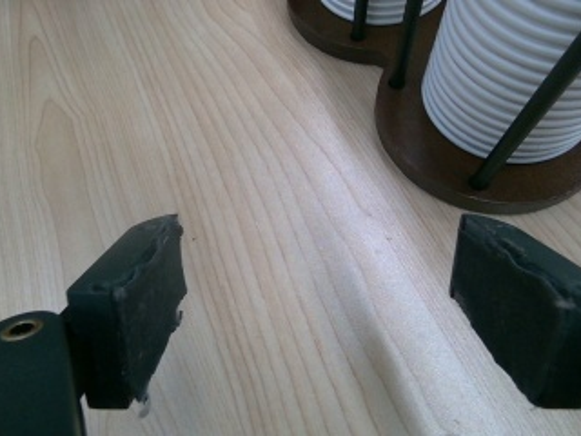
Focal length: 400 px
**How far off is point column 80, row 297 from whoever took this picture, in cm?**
About 6.4 centimetres

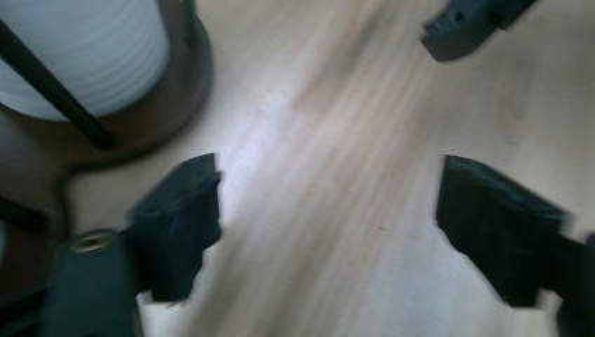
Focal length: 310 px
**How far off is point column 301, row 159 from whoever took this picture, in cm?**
About 14.6 centimetres

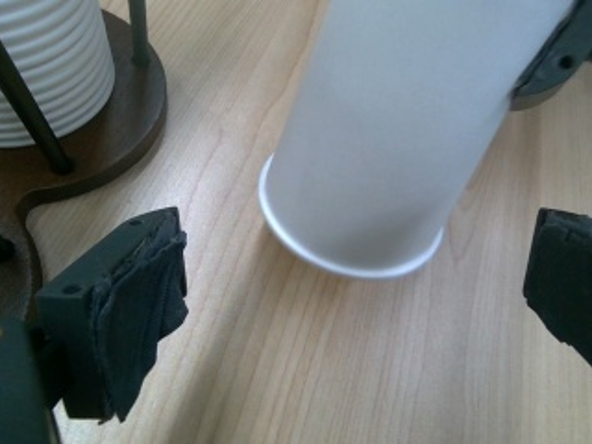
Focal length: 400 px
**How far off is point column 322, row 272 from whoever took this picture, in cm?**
About 17.4 centimetres

